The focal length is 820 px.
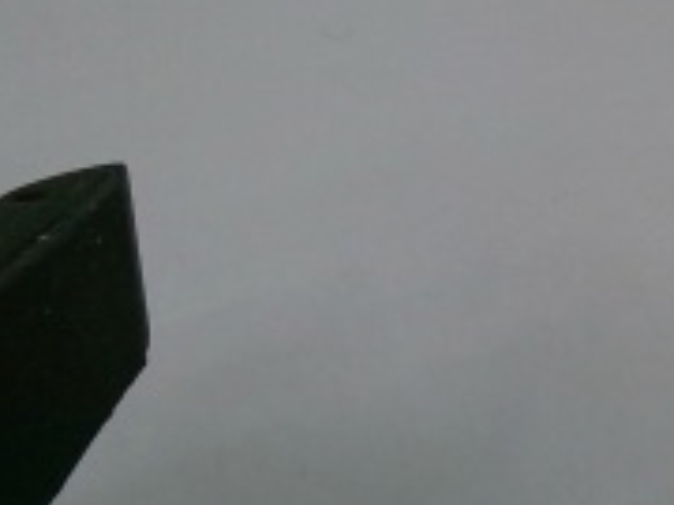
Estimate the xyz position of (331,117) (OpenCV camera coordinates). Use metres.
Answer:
(-0.001, -0.035, 0.209)

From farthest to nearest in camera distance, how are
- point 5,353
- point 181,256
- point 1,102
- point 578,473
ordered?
point 1,102, point 181,256, point 578,473, point 5,353

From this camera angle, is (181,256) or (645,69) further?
(645,69)

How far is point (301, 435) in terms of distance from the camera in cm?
15.9

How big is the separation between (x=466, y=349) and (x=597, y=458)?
0.111 feet

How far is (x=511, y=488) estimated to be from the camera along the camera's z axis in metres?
0.153

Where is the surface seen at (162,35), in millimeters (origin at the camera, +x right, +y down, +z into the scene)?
(-46, -59, 226)

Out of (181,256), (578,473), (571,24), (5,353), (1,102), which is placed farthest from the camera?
(571,24)

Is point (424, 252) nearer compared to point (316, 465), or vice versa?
point (316, 465)

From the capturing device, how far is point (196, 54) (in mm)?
222

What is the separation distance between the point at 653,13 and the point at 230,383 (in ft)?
0.571

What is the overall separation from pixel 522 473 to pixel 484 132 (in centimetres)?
9.1

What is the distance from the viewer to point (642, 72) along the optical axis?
22.4cm

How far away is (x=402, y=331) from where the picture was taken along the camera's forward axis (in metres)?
0.172

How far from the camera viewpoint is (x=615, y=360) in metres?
0.168

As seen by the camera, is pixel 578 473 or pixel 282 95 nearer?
pixel 578 473

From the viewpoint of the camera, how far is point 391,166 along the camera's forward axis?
200mm

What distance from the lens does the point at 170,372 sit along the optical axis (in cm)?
16.7

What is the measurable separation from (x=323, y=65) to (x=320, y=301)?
0.075 meters

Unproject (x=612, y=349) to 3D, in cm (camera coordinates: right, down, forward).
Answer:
(5.9, 2.1, 17.0)

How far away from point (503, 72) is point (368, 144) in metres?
0.048

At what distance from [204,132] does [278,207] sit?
0.030 meters

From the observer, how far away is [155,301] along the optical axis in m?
0.177
